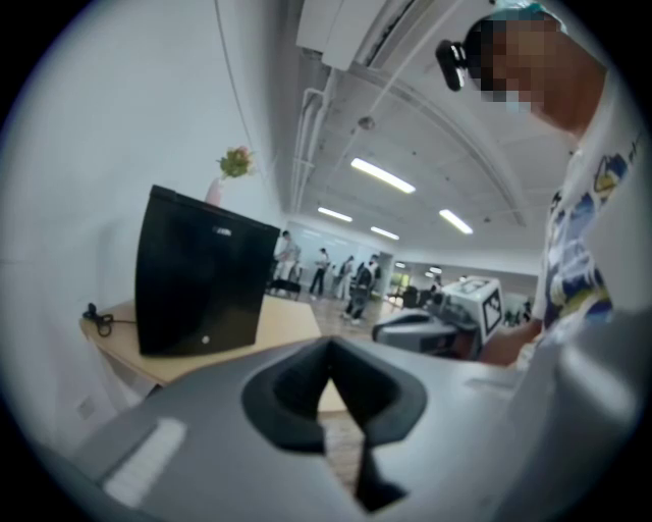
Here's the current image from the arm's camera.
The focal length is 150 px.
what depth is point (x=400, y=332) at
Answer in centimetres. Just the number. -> 15
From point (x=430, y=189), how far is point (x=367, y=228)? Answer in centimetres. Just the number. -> 242
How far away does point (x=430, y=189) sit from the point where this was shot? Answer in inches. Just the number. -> 124
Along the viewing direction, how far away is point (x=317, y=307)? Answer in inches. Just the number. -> 141
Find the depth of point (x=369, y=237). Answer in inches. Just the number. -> 204
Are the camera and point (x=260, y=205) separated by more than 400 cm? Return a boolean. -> false
